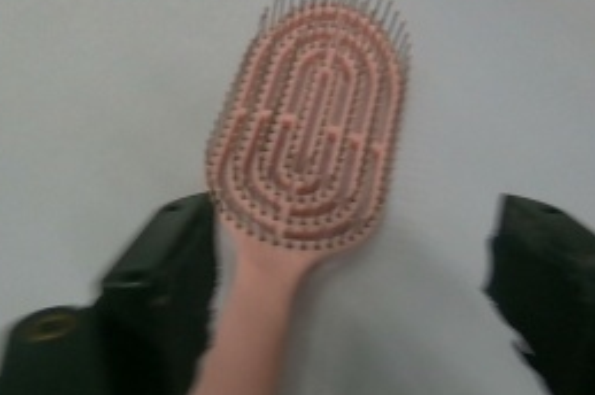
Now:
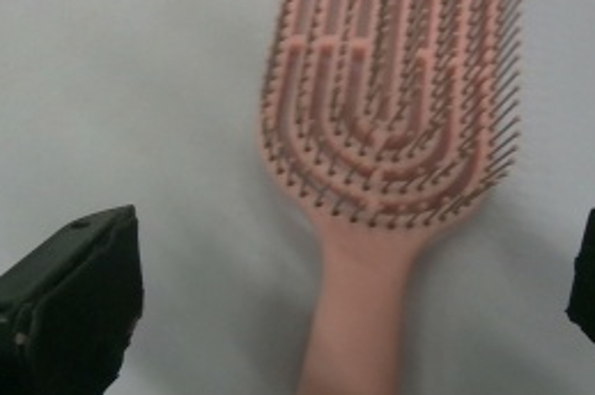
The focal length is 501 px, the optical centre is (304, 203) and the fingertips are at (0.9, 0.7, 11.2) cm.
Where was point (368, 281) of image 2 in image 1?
[267, 283]
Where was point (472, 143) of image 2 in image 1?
[359, 193]
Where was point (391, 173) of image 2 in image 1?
[297, 210]
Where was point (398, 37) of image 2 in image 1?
[317, 116]
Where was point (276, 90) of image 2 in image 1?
[222, 146]
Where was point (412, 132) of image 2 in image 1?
[318, 182]
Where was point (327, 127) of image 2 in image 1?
[255, 174]
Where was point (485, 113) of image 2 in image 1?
[374, 173]
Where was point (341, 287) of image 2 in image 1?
[246, 285]
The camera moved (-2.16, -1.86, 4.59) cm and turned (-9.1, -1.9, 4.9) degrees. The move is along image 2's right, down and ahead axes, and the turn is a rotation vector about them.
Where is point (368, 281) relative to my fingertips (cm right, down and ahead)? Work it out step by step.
In image 1: (267, 283)
Lens distortion: small
Corrected for the turn = (267, 283) rotated by (9.1, 1.9, -4.9) degrees = (288, 205)
Disparity in x = 288 - 368 = -80 px
Pixels from centre = 288 - 304 = -16 px
Depth = (focal length × move right - pixels from centre × move ahead) / disparity = (501 × (-2.16) - (-16) × 4.59) / (-80) = (-1082.16 - (-73.44)) / (-80) = -1008.72 / (-80) = 12.6 cm
Right of the camera = (x - centre x) × depth / focal length = (368 - 304) × 12.6 / 501 = 1.6 cm
Down from the camera = (y - centre y) × depth / focal length = (281 - 203) × 12.6 / 501 = 2.0 cm
From the fingertips = (right, down, depth) - fingertips = (1.6, 2.0, 12.6) - (0.9, 0.7, 11.2) = (0.7, 1.3, 1.4) cm
Between the fingers? maybe
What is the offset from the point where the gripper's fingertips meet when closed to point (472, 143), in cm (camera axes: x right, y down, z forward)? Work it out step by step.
In image 1: (359, 193)
Lens distortion: small
Corrected for the turn = (359, 193) rotated by (9.1, 1.9, -4.9) degrees = (372, 107)
Disparity in x = 372 - 472 = -100 px
Pixels from centre = 372 - 304 = 68 px
Depth = (focal length × move right - pixels from centre × move ahead) / disparity = (501 × (-2.16) - 68 × 4.59) / (-100) = (-1082.16 - 312.12) / (-100) = -1394.28 / (-100) = 13.9 cm
Right of the camera = (x - centre x) × depth / focal length = (472 - 304) × 13.9 / 501 = 4.7 cm
Down from the camera = (y - centre y) × depth / focal length = (143 - 203) × 13.9 / 501 = -1.7 cm
From the fingertips = (right, down, depth) - fingertips = (4.7, -1.7, 13.9) - (0.9, 0.7, 11.2) = (3.8, -2.4, 2.7) cm
Between the fingers? no
